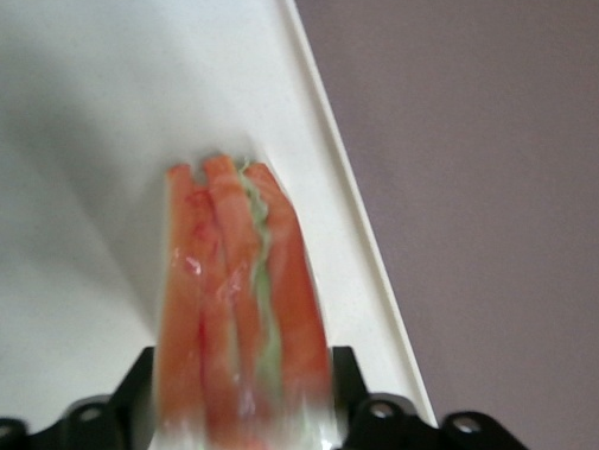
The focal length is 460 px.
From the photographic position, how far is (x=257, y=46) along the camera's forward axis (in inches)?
7.63

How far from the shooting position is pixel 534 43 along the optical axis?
221mm

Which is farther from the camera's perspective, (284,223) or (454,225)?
(454,225)

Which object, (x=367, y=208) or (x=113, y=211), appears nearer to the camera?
(x=113, y=211)

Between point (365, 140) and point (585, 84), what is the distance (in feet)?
0.39

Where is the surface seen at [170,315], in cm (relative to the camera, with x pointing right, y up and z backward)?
(-3.9, -2.7, -13.8)

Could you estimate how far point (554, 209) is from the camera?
246 millimetres

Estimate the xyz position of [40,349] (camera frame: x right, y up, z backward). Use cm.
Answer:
(-11.8, -5.7, -20.4)

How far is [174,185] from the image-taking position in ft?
0.60

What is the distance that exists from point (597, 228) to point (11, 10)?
30.1 cm

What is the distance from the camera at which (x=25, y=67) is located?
0.579 feet

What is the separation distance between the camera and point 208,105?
0.640 feet

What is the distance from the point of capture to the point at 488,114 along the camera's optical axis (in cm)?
22.5

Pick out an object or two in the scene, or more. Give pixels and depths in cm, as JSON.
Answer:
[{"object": "tray", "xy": [39, 134], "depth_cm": 18.4}, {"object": "sandwich", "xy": [241, 300], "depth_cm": 14.0}]

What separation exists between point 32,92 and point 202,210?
9.0 centimetres

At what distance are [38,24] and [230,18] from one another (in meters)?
0.08

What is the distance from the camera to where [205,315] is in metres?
0.14
